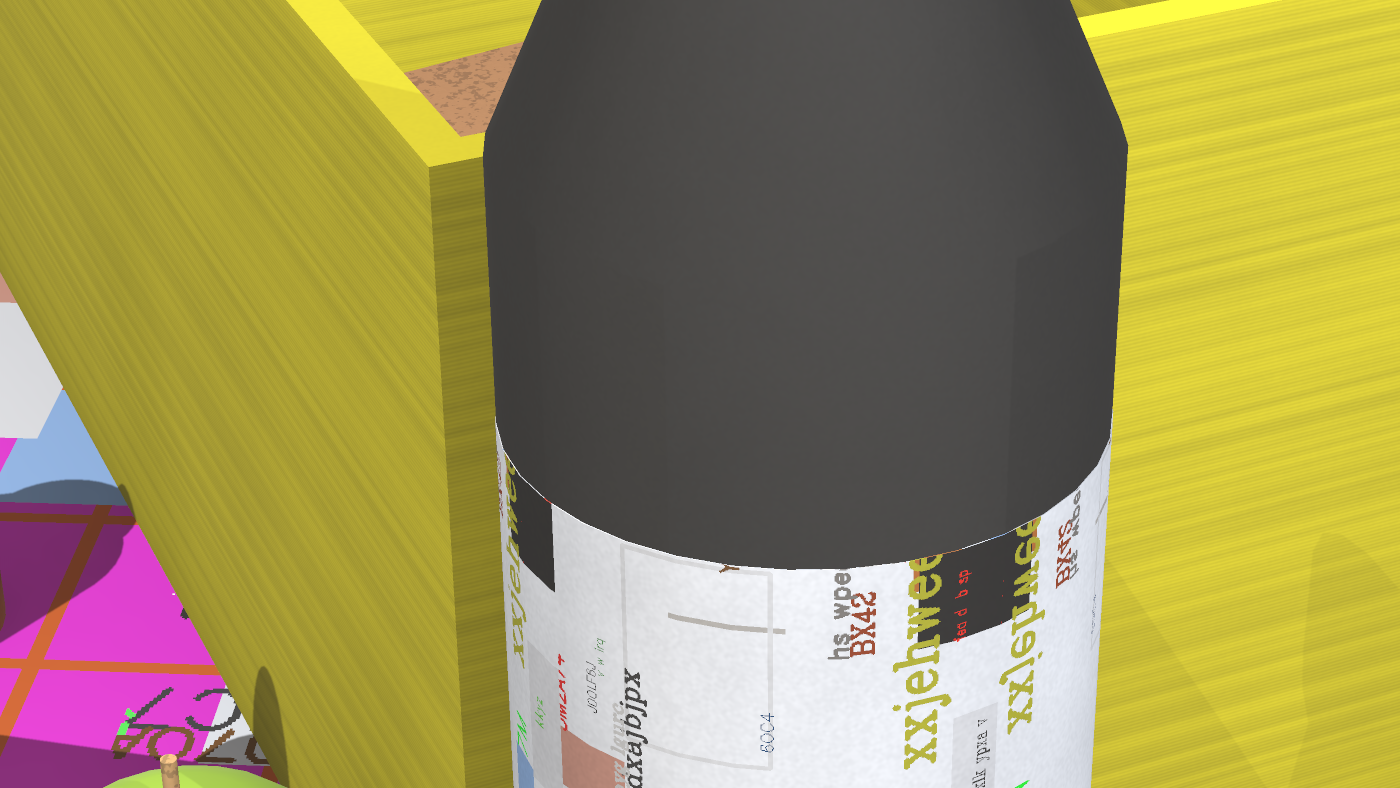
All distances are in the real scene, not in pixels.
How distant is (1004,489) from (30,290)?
0.402 m

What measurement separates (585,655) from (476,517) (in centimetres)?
6.0

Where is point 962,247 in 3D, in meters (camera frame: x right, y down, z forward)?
(0.029, -0.016, 0.350)

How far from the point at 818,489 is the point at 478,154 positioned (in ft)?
0.265

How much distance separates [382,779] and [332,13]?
125 millimetres

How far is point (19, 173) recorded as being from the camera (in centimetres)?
70.3

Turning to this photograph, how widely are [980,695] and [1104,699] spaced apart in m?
0.128

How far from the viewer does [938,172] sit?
348 mm

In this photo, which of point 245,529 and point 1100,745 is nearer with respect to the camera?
point 1100,745

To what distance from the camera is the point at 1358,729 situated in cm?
53.1

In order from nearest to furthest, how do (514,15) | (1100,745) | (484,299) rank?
(484,299)
(1100,745)
(514,15)

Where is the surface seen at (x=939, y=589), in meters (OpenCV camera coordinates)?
(0.028, 0.022, 0.369)

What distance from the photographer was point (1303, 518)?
0.504 m

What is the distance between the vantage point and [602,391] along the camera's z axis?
1.190 ft

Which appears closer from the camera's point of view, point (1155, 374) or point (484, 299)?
point (484, 299)

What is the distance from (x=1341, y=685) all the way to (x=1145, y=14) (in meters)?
0.132

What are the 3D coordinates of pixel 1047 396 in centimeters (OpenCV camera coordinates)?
(4.0, 0.0, 36.6)

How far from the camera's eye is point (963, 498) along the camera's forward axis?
0.365 metres

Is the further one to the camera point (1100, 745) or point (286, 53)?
point (1100, 745)

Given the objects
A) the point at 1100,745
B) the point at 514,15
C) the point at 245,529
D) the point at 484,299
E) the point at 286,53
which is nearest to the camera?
the point at 484,299

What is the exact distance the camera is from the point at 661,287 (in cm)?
35.1

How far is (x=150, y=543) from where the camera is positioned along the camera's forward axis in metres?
0.650

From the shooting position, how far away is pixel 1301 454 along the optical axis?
498mm
